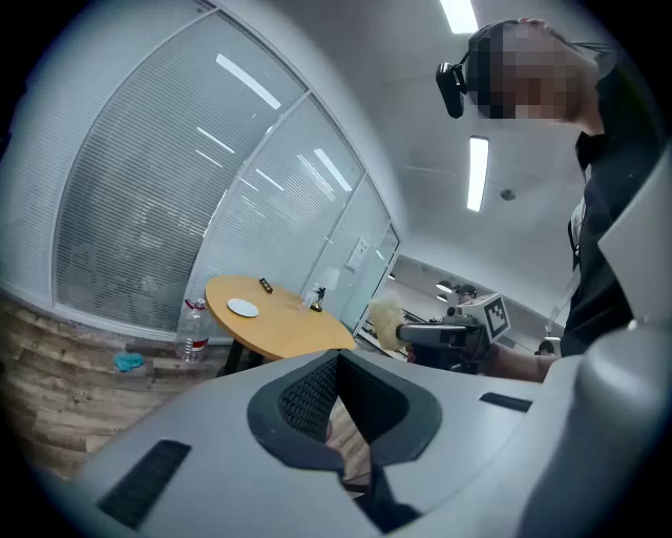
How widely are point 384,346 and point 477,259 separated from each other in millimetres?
3400

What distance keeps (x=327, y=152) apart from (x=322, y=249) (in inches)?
39.31

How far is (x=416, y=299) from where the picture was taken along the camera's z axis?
14.163 ft

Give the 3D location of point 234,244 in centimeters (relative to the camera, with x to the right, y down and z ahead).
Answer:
(-76.8, -19.0, 106.9)

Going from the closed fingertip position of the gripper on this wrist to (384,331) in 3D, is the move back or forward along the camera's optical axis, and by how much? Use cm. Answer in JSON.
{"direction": "forward", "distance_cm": 12.7}

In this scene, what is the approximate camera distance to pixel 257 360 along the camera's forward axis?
1.161 metres

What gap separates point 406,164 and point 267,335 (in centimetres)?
287.7

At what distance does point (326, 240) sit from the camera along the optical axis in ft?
5.672

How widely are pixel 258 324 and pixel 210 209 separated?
0.844 metres

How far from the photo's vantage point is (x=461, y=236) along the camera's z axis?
2.680 meters

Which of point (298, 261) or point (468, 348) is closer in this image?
point (468, 348)

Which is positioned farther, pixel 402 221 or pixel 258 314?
pixel 402 221

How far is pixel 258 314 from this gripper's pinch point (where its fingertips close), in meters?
0.745

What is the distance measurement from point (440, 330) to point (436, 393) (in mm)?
192

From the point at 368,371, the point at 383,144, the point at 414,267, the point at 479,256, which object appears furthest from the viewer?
the point at 414,267

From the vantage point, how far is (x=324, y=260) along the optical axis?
6.001 feet

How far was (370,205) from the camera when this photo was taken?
82.16 inches

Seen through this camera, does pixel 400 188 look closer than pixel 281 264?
No

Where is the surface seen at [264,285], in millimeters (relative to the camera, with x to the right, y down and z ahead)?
(-564, 123, 1165)

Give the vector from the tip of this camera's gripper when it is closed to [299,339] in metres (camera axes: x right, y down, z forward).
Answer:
(-0.180, 0.275, 0.582)

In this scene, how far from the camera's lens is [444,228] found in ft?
9.496

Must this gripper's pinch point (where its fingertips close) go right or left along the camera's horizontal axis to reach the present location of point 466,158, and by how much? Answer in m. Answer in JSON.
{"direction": "right", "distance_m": 1.695}

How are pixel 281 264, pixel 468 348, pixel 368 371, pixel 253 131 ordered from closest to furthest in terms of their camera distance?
pixel 368 371
pixel 468 348
pixel 253 131
pixel 281 264

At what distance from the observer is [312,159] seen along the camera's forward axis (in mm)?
1249

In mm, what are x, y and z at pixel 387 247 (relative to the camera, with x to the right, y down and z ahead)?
(1011, -436, 3031)

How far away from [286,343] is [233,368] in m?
0.501

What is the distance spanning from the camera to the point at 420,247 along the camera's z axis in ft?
10.147
